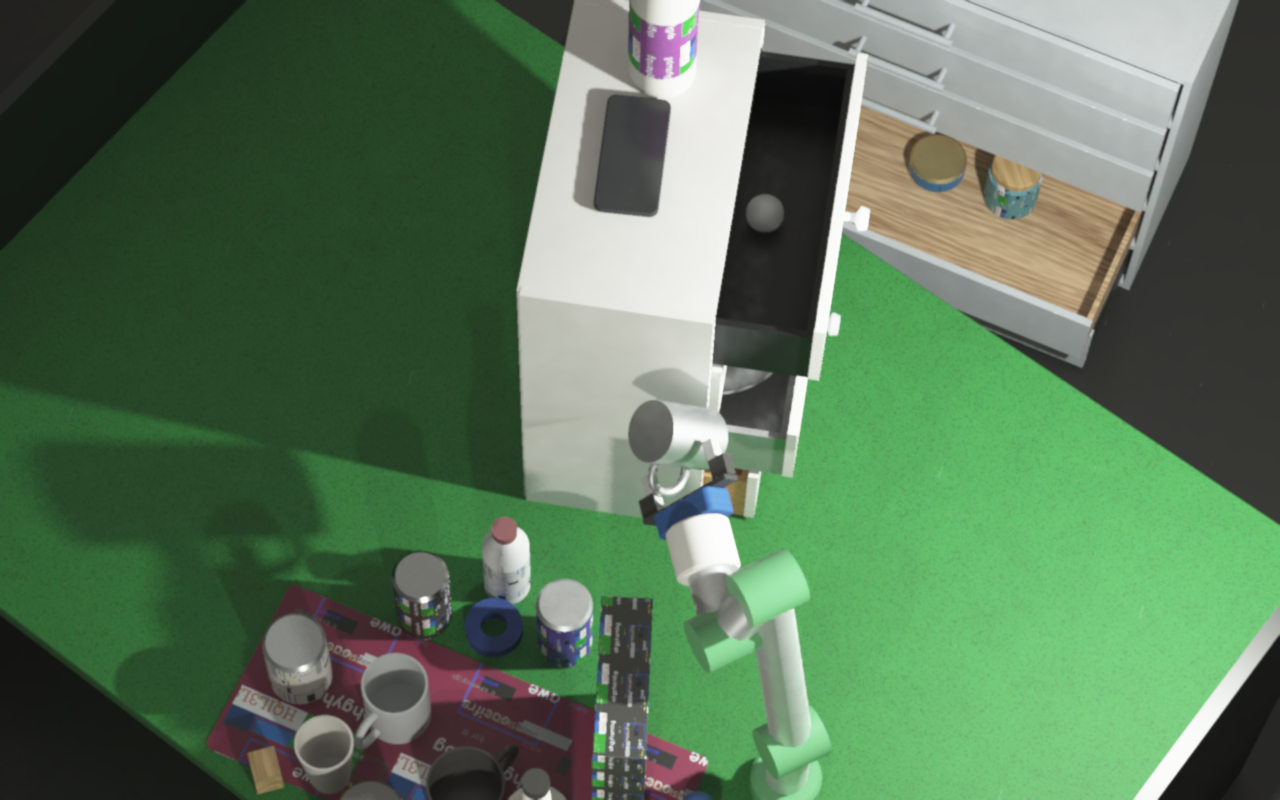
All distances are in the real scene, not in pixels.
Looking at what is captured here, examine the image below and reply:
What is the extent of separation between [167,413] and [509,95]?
2.032 feet

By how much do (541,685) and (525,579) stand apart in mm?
127

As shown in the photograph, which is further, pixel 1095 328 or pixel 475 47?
pixel 1095 328

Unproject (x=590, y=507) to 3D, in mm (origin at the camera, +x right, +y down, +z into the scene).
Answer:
(-60, 131, 4109)

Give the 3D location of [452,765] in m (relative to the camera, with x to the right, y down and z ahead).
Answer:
(-0.218, 0.425, 3.933)

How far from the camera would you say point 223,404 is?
4.17 m

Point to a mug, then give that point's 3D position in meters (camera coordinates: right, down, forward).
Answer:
[470, 774], at (-0.198, 0.438, 3.956)

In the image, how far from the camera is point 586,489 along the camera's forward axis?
4.06m

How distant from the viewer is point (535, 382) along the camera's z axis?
12.552 feet

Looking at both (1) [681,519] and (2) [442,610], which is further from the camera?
(2) [442,610]

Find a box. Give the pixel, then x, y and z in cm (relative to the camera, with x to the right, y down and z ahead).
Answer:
(622, 698), at (-1.9, 32.6, 369.1)

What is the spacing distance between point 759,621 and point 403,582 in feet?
1.71

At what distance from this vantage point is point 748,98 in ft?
12.33

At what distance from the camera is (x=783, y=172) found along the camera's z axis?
152.06 inches

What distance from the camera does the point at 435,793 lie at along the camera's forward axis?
394.5cm

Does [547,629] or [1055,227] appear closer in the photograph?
[547,629]

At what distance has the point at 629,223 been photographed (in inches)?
145.05

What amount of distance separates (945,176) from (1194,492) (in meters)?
1.00

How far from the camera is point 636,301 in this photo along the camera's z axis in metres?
3.64
